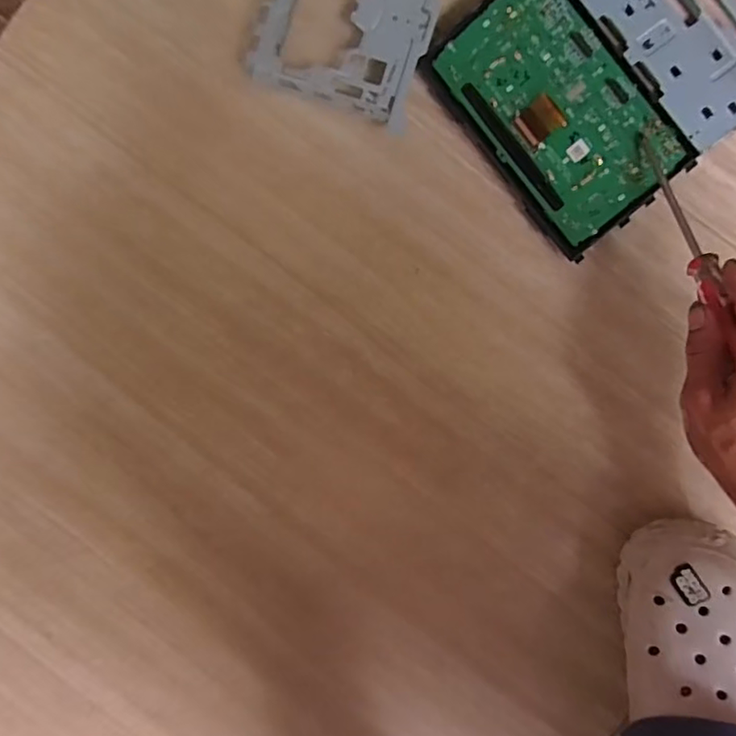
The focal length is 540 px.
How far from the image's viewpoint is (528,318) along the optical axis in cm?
45.2

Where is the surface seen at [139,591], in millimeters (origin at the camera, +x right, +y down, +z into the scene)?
(-202, 199, 468)

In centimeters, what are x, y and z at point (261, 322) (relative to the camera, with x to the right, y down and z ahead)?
(-9.1, -3.7, 47.1)

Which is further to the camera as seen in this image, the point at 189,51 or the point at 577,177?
the point at 189,51

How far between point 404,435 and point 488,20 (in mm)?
336

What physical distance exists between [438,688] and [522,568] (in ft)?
0.419

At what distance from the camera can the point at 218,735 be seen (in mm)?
453

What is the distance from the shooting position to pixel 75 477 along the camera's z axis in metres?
0.472

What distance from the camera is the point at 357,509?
0.461 metres

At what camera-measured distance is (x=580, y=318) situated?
45.5cm

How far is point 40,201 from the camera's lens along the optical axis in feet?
1.627

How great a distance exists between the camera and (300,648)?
456 millimetres

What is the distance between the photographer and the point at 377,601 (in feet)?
1.497

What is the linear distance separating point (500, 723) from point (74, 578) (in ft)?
1.286

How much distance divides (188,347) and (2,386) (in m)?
0.168

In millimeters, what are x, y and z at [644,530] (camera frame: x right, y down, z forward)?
(224, 132, 420)

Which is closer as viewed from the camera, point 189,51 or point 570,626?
point 570,626

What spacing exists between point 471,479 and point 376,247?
0.695 ft

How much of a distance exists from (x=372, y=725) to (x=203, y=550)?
213 mm

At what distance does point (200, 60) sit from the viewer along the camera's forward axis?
49.6cm
